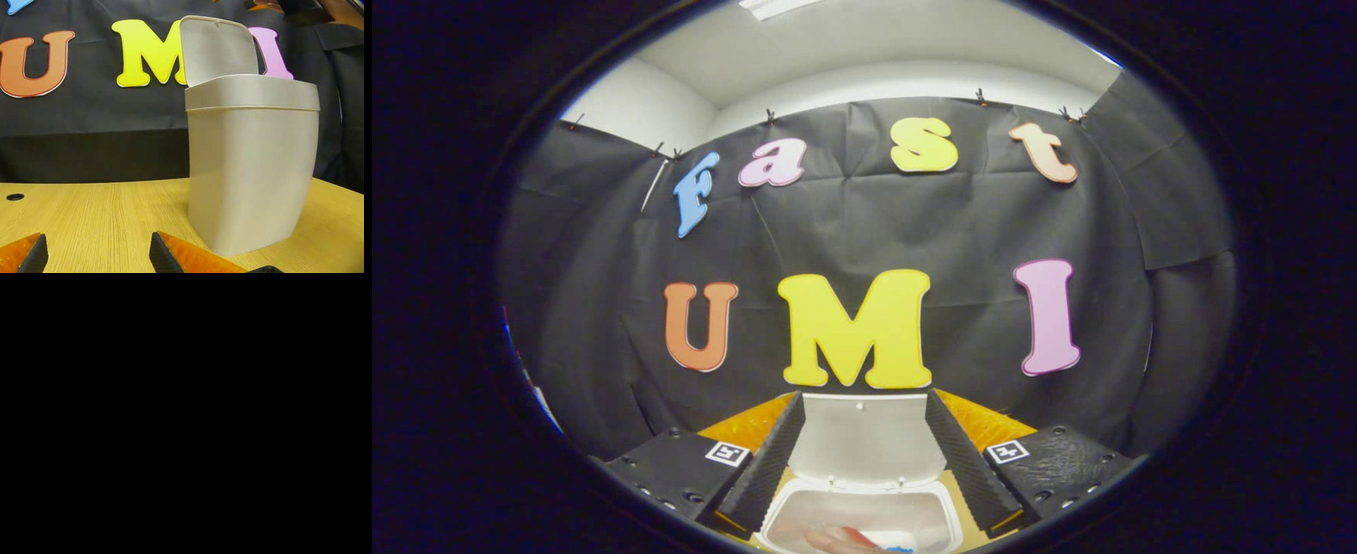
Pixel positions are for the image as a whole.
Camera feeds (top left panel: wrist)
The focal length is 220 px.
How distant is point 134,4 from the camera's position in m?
0.677

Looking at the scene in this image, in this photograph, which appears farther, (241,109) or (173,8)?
(173,8)

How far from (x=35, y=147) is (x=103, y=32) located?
51.6cm

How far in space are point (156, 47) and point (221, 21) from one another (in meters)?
0.344

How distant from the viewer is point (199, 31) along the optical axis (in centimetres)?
40.2

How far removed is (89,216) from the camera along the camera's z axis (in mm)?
387

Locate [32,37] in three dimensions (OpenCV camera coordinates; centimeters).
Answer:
(-48.9, -43.2, 55.9)

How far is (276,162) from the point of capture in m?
0.264

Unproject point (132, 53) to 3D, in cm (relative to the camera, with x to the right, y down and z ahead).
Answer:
(-14.4, -31.7, 66.8)

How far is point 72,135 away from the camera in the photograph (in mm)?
593

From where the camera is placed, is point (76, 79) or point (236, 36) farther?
point (76, 79)

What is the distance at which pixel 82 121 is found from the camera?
1.986 ft

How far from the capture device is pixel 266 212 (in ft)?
0.895

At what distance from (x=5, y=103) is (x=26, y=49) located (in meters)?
0.239

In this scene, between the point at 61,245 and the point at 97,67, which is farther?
the point at 97,67

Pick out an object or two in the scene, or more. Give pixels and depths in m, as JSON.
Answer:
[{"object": "wooden table", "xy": [92, 220], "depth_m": 0.372}, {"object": "pale desktop bin", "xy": [252, 167], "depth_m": 0.259}]

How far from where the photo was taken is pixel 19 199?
421 mm

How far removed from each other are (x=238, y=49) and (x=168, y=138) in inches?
14.82
